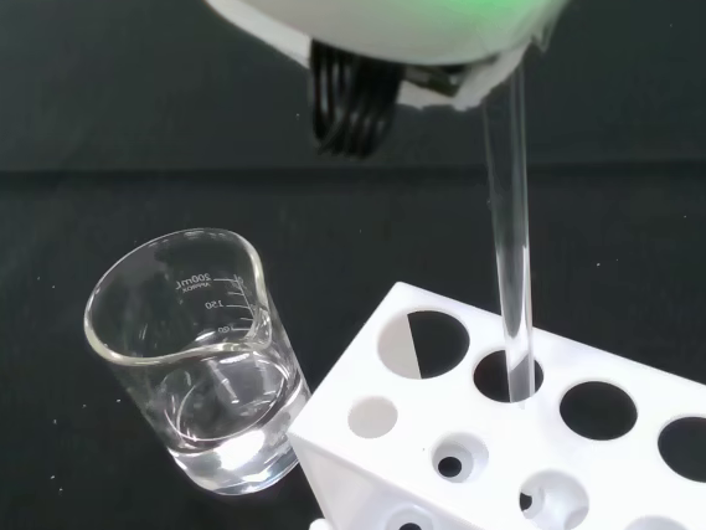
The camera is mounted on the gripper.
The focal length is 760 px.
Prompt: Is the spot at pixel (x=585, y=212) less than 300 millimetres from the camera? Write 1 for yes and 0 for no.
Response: 0

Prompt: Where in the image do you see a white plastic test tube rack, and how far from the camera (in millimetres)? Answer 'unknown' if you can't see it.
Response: (x=577, y=458), 213 millimetres

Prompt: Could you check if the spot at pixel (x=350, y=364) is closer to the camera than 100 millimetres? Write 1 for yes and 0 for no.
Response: 0

